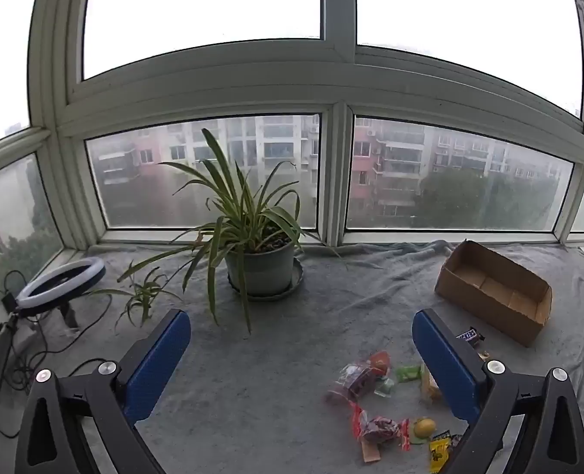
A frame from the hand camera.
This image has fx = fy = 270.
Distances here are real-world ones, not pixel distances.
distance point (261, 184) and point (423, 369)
Measured in 3D, the distance from point (261, 184) to point (423, 369) is 19.5 inches.
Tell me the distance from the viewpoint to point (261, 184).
The camera is separated from point (261, 184) by 23.4 inches.
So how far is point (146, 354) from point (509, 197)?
In the real scene, point (146, 354) and point (509, 197) are separated by 33.9 inches, point to point.
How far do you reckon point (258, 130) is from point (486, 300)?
A string stretched from point (258, 130) to point (486, 300) would measure 22.2 inches.
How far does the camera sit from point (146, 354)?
Point (146, 354) is at a depth of 3.0 inches.
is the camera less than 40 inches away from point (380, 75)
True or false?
True
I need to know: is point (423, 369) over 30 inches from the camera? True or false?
False
